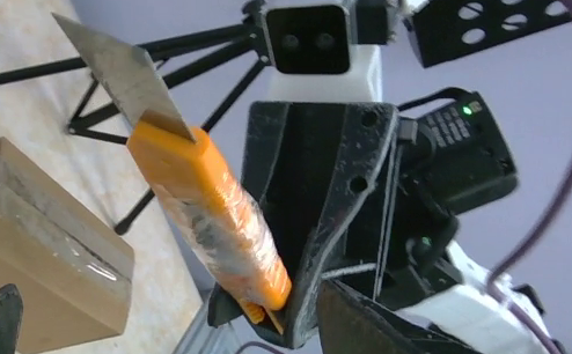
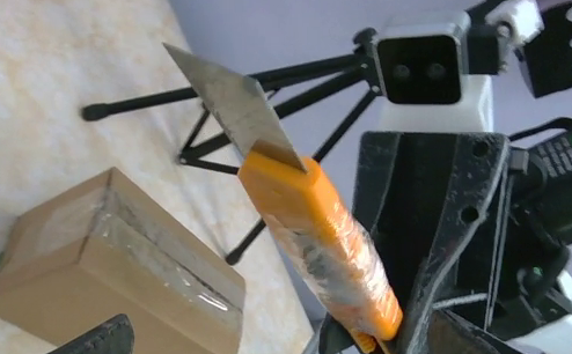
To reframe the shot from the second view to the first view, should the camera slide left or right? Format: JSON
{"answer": "right"}
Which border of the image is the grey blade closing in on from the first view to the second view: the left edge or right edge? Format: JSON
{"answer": "right edge"}
